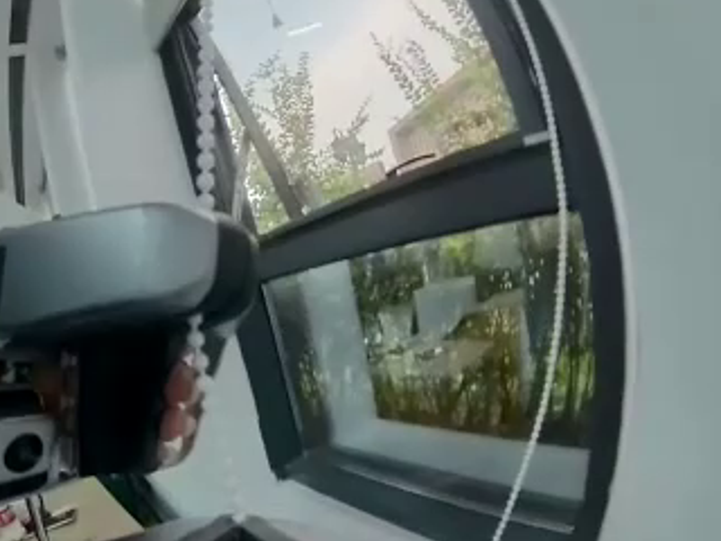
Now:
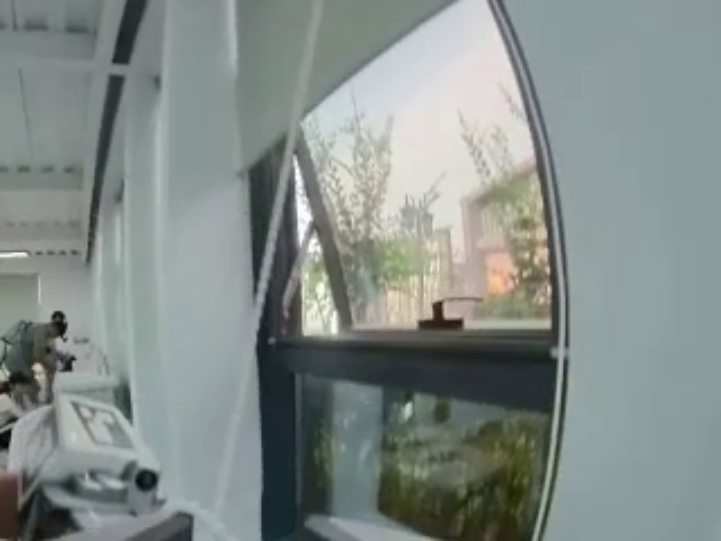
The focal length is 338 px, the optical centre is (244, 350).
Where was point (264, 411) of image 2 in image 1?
[240, 334]
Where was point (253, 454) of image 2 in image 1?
[239, 383]
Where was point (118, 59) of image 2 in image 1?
[15, 38]
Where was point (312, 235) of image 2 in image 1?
[247, 145]
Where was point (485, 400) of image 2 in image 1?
[481, 222]
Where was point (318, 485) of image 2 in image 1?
[313, 413]
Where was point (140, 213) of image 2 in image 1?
[67, 184]
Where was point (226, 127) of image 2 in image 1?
[138, 56]
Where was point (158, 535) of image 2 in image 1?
on the gripper
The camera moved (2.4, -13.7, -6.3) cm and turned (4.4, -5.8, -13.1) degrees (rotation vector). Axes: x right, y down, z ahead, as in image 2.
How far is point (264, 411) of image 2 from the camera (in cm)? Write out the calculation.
Same point in image 1: (240, 334)
Lens distortion: small
Corrected for the turn = (240, 334) rotated by (-4.4, 5.8, 13.1) degrees = (275, 363)
Parallax in y = 363 − 411 = -48 px
Pixels from centre = 363 − 350 = 13 px
Depth = (focal length × move down − pixels from centre × move ahead) / parallax = (338 × (-13.7) − 13 × (-6.3)) / (-48) = (-4630.6 − (-81.9)) / (-48) = -4548.7 / (-48) = 94.8 cm
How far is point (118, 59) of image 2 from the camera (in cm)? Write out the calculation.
Same point in image 1: (15, 38)
Lens distortion: too large to triangulate
Depth ≈ 153.6 cm
